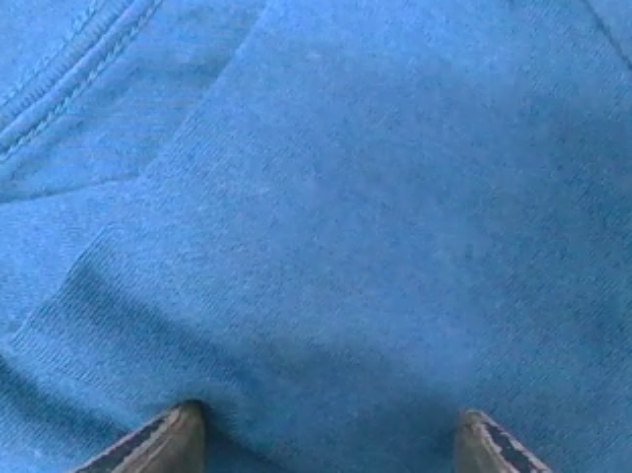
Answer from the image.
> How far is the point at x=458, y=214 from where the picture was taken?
146 millimetres
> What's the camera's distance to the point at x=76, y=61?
143 millimetres
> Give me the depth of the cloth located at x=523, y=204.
146 millimetres
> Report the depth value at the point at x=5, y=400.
146 millimetres
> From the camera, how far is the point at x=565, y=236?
147 millimetres
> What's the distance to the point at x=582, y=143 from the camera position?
145 millimetres
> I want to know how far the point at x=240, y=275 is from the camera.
142 millimetres
